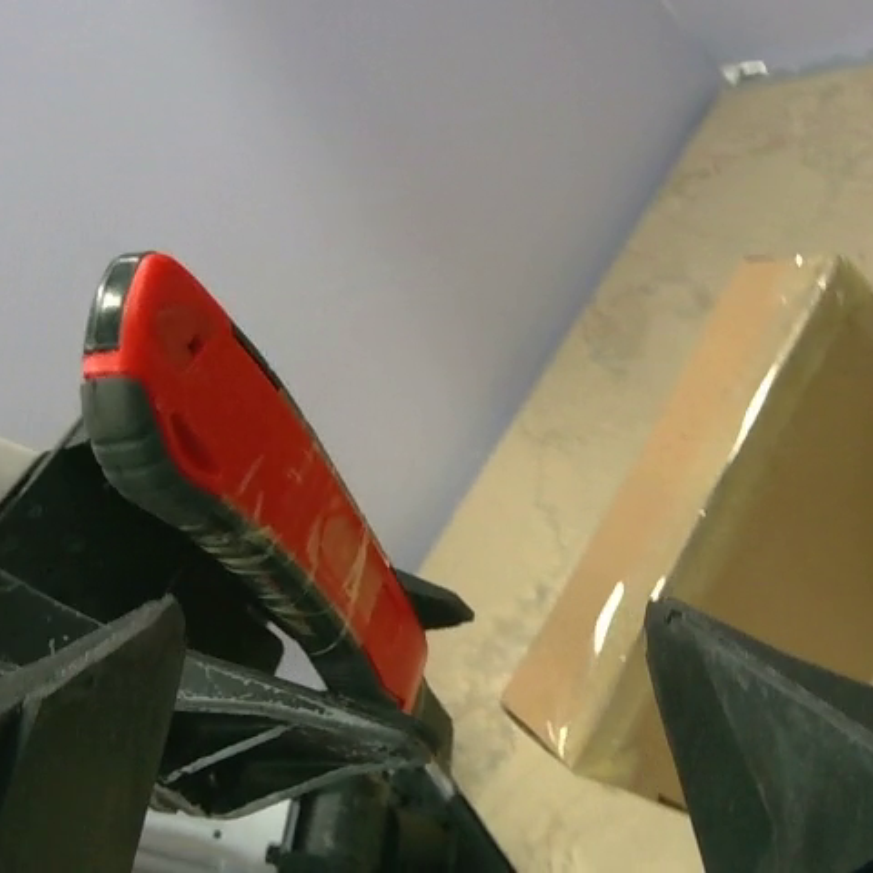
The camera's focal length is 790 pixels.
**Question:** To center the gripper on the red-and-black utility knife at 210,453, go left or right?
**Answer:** Should be left.

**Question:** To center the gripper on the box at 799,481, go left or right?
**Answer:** Should be right.

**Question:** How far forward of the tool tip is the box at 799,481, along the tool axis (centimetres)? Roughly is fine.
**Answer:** Around 16 centimetres forward.

